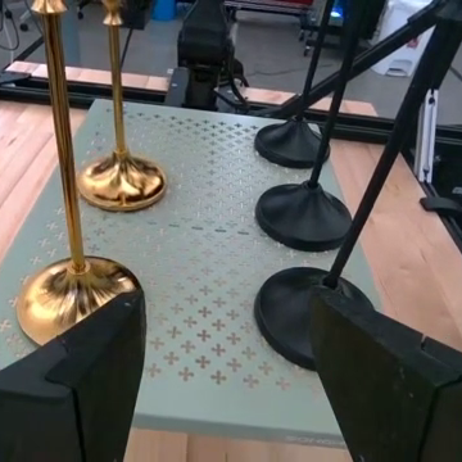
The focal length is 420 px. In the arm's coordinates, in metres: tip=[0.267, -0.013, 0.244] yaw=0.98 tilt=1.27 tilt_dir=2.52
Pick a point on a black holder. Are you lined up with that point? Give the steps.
Black holder: at (284, 295)
Going straight down, the gripper lands: below the image
Error right in the image ≈ 0.051 m
Error up in the image ≈ 0.094 m
Image right, in the arm's axes = (cos(yaw), sin(yaw)) = (cos(0.98), sin(0.98)) = (0.557, 0.830)
Image up, in the arm's axes = (-sin(yaw), cos(yaw)) = (-0.830, 0.557)
Move = error right × image right + error up × image up = 0.051 × (0.557, 0.830) + 0.094 × (-0.830, 0.557) = (-0.050, 0.095) m
Target = tip + move = (0.267, -0.013) + (-0.050, 0.095) = (0.217, 0.082) m
Length of the move = √((-0.050)² + 0.095²) = 0.107 m
Lined up (within 0.02 m)? 0.107 ≥ 0.02, so no
